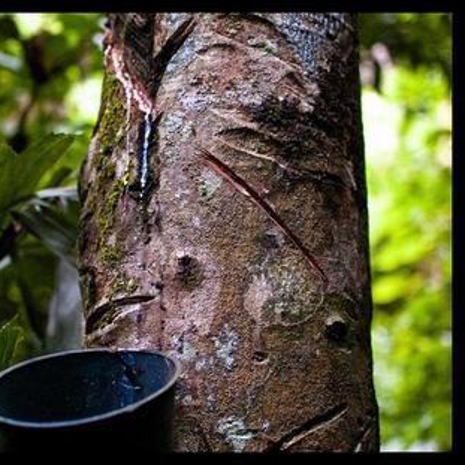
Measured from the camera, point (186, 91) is 86.1 centimetres away.
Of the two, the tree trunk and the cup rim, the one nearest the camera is the cup rim.
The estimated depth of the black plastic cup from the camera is 76.0 centimetres.
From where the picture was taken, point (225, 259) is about 80.0 centimetres away.
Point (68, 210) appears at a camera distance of 110.3 centimetres.
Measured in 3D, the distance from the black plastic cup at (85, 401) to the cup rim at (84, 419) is 8.1 centimetres.
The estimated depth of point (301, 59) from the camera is 87.1 centimetres.
